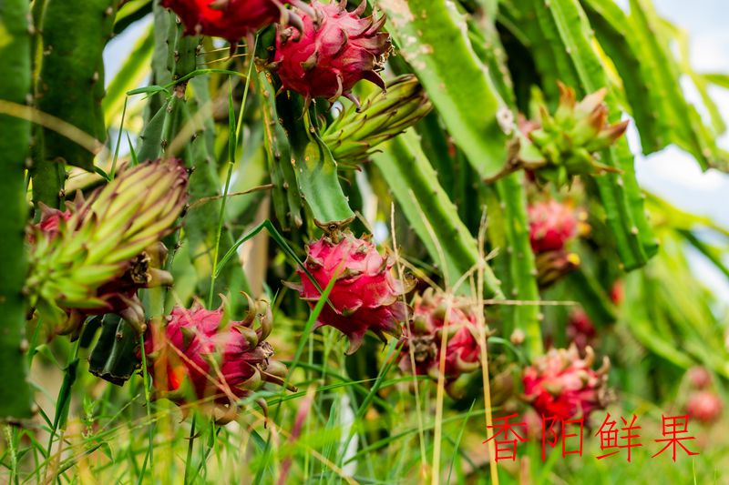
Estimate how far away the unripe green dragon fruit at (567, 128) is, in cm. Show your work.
Edge pixels: (519, 127), (627, 127)
Physical size ≈ 9.6 cm
Apparent size = 627 - 519 = 108 px
Focal length ≈ 2710 px
Distance from the camera = focal length · physical size / apparent size = 2710 · 9.6 / 108 = 240.9 cm
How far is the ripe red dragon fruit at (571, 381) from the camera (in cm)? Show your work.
Edge pixels: (522, 379), (607, 379)
Physical size ≈ 8.1 cm
Apparent size = 607 - 522 = 85 px
Distance from the camera = focal length · physical size / apparent size = 2710 · 8.1 / 85 = 258.2 cm
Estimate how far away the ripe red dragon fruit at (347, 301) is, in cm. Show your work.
Edge pixels: (323, 235), (395, 335)
Physical size ≈ 9.8 cm
Apparent size = √((395 - 323)² + (335 - 235)²) = 123 px
Distance from the camera = focal length · physical size / apparent size = 2710 · 9.8 / 123 = 215.9 cm
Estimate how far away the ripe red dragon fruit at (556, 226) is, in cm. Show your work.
Edge pixels: (551, 199), (551, 251)
Physical size ≈ 5.5 cm
Apparent size = 251 - 199 = 52 px
Distance from the camera = focal length · physical size / apparent size = 2710 · 5.5 / 52 = 286.6 cm
